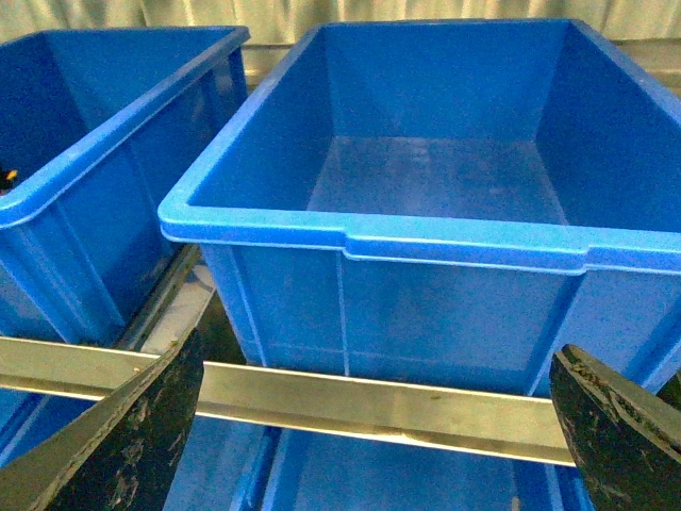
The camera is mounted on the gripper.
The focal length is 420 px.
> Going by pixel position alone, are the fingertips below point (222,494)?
No.
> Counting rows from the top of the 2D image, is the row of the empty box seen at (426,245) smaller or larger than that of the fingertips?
The row number is smaller for the empty box seen at (426,245).
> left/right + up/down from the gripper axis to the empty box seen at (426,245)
Move 1.3 in right and 1.2 in down.
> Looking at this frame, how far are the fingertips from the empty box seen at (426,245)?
My estimate: 4.7 in.
